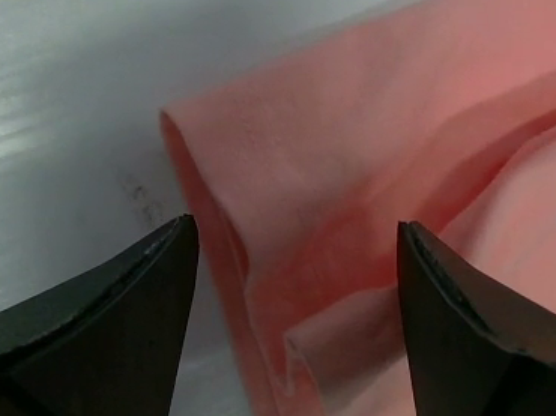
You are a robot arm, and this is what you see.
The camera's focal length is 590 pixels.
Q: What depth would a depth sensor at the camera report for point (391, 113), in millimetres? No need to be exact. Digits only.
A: 172
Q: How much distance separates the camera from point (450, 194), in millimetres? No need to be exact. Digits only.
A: 189
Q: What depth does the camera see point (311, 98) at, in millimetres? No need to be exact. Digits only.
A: 166
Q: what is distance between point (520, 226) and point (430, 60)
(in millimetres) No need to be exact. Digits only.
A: 63
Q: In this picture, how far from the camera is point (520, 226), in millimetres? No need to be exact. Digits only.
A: 190
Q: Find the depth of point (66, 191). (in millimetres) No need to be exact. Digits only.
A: 159
